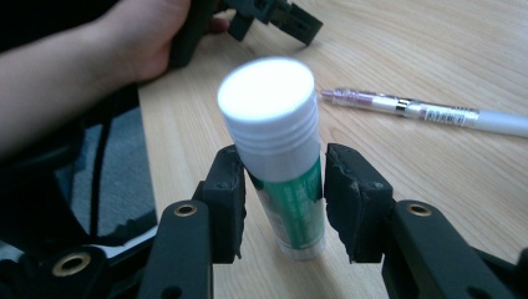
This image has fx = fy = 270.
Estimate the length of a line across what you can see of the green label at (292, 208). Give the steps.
Physical size ≈ 1.8 cm
Endpoints: (266, 214), (321, 202)
Size in the image = √((321 − 266)² + (214 − 202)²) = 56 px
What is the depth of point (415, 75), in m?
0.201
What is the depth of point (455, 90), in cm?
18.3
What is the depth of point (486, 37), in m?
0.211
